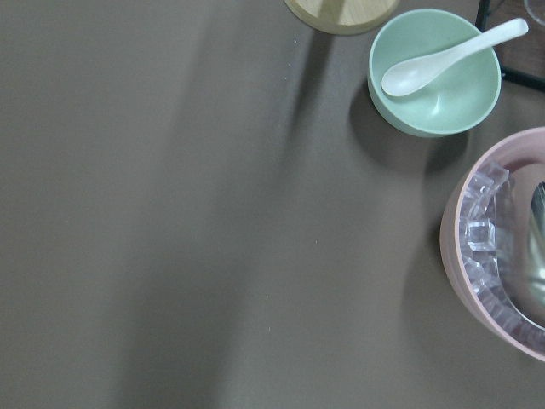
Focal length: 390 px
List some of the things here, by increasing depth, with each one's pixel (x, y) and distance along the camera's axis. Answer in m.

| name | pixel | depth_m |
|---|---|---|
| pink round container | [520, 149] | 0.342 |
| clear plastic ice cube | [499, 175] | 0.347 |
| clear plastic ice cube | [474, 271] | 0.351 |
| clear plastic ice cube | [480, 234] | 0.356 |
| white spoon | [407, 77] | 0.418 |
| mint green bowl | [460, 99] | 0.423 |

